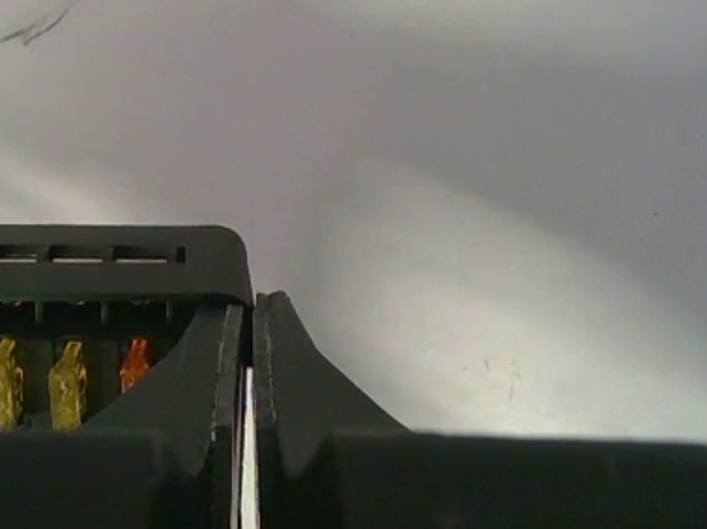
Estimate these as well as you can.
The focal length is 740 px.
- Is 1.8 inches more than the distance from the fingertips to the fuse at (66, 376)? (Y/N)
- Y
